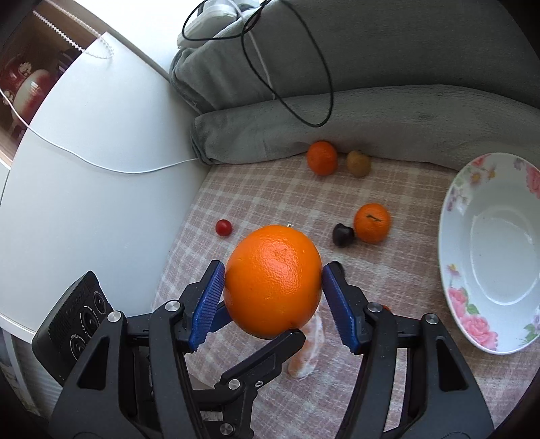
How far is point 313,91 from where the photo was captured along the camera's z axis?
0.235 m

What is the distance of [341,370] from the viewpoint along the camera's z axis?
0.145 metres

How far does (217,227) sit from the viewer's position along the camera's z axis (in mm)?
302

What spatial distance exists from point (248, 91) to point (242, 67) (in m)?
0.049

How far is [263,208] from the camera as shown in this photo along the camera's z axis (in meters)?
0.291

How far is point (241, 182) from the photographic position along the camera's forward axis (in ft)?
1.137

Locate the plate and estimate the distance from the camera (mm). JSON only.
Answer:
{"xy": [449, 202], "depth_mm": 128}

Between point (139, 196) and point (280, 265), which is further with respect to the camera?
point (139, 196)

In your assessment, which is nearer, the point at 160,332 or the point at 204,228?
the point at 160,332

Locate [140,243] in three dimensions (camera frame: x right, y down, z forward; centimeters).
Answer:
(-26.5, 6.1, 35.9)

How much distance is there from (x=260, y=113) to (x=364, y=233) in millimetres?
230

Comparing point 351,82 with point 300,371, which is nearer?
point 300,371

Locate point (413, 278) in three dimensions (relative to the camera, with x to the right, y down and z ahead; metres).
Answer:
(0.129, 0.059, 0.150)

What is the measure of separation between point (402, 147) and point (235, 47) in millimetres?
240

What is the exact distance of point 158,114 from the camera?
33.3cm

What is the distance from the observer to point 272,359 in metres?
0.094

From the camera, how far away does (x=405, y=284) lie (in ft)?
0.501

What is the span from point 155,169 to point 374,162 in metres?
0.376
